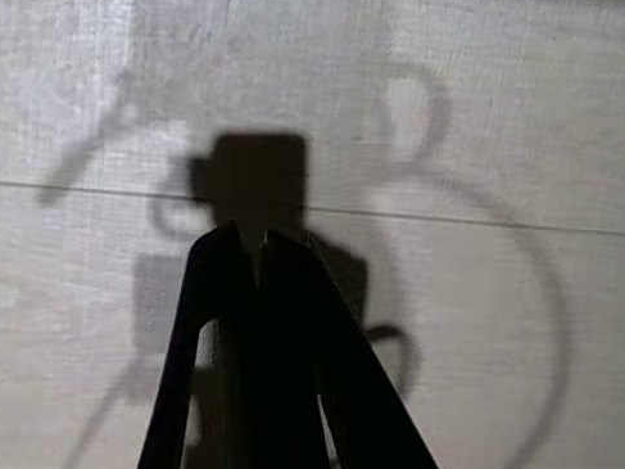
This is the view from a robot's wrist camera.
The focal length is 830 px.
Camera distance of the surface at x=127, y=111?
42.8 cm

Estimate the camera's range to the surface at x=155, y=172.
43.9 cm

How far does the surface at x=510, y=190 lie from the point of view of this shot?
46.5 cm

Looking at this photo, what's the depth of the surface at x=1, y=116?
42.1 cm

What's the range from the camera to the surface at x=127, y=294?
45.7 cm

How far does the surface at x=501, y=192 lie from the point of view of this shot?
46.5 cm

